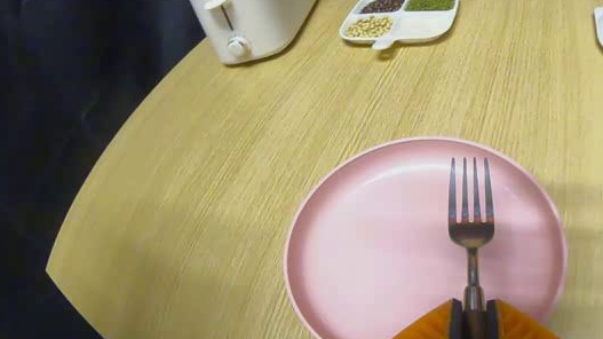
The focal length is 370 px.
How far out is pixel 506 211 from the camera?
0.258m

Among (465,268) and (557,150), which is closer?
(465,268)

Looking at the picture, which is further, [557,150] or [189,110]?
[189,110]

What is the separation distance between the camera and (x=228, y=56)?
0.554 m

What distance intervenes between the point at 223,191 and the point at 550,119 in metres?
0.351

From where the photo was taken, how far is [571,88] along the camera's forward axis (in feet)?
1.031

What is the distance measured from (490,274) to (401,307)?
7.2cm

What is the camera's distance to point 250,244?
0.344 meters

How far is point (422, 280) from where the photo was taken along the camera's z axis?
0.845 ft

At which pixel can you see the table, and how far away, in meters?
(557, 104), 0.310 meters

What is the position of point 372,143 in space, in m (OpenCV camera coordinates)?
(0.071, -0.030, 0.371)

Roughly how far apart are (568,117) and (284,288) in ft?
1.069

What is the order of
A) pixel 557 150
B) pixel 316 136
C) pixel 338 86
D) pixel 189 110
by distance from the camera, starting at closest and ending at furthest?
pixel 557 150, pixel 316 136, pixel 338 86, pixel 189 110

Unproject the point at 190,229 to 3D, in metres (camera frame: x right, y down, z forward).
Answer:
(-0.124, 0.070, 0.386)

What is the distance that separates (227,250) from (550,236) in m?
0.282

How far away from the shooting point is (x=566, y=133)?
0.286 metres

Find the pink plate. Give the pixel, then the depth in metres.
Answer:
[357, 247], 0.295 metres

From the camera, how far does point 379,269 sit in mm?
276

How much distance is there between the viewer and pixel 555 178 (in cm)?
26.4
